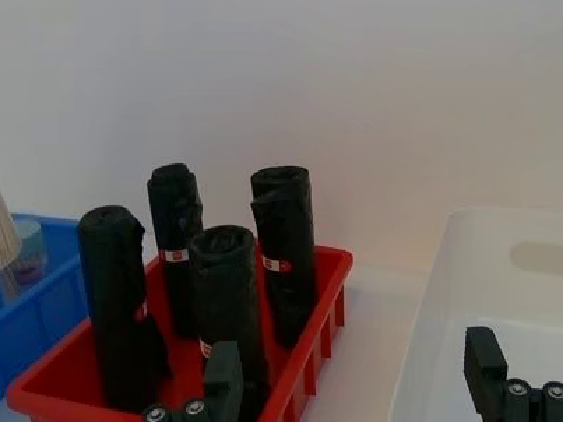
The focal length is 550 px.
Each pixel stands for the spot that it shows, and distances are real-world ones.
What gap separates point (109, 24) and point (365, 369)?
1.490 ft

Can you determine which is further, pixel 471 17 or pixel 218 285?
pixel 471 17

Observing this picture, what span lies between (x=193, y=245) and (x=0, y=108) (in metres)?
0.504

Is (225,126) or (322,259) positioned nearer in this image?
(322,259)

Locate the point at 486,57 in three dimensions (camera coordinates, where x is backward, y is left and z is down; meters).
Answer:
(-0.485, -0.190, -0.142)

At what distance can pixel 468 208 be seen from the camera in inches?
18.80

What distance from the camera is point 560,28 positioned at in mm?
451

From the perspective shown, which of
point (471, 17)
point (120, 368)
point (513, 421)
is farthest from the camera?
point (471, 17)

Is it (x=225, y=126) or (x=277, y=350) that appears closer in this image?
(x=277, y=350)

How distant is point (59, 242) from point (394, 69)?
1.272 feet

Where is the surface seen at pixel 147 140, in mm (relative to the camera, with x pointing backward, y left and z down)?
(-664, 156, -84)

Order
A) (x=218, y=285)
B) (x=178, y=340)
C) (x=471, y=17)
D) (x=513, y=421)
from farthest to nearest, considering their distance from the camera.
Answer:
(x=178, y=340), (x=471, y=17), (x=218, y=285), (x=513, y=421)

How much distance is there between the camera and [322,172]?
1.965 feet

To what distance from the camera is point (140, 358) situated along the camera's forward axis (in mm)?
422

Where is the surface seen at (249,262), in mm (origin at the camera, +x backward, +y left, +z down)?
(-344, 19, 31)

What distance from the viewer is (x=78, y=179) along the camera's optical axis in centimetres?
72.8

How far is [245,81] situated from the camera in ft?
1.924

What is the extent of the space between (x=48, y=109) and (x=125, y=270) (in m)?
0.396

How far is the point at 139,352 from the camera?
0.419 metres

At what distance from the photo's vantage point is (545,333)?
1.589 feet

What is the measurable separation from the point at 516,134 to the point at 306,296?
251mm

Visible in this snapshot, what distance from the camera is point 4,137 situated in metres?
0.744

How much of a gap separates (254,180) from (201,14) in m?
0.231
